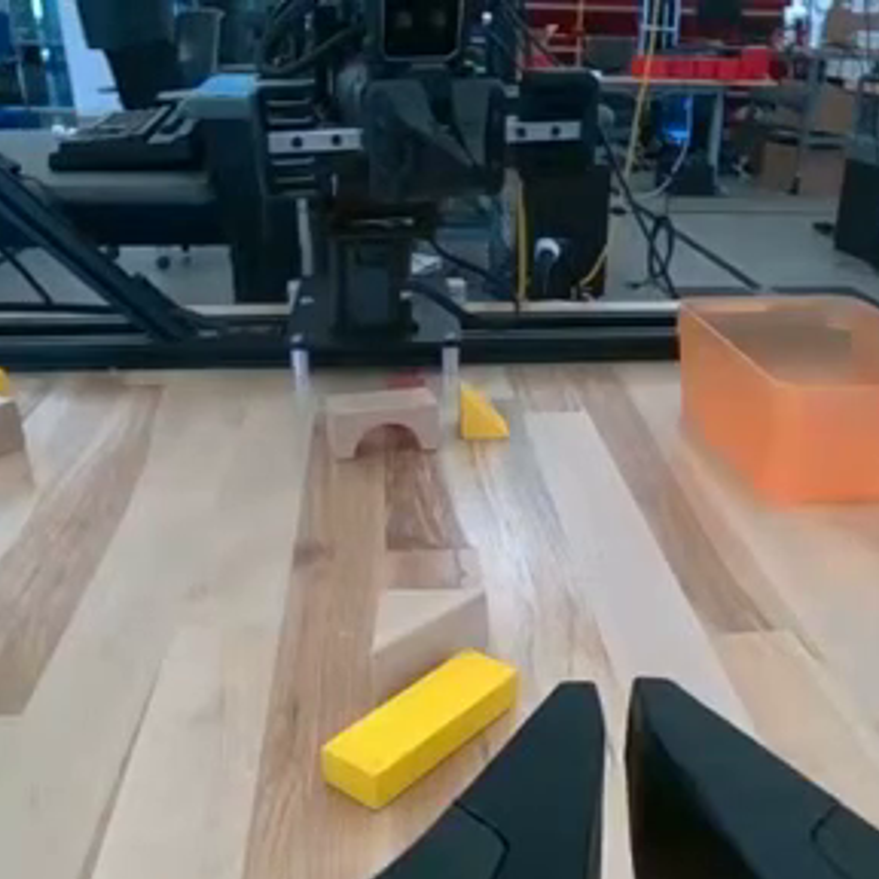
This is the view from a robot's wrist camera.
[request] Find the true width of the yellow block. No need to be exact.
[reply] 3cm
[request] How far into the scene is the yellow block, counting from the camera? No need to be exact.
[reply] 33cm
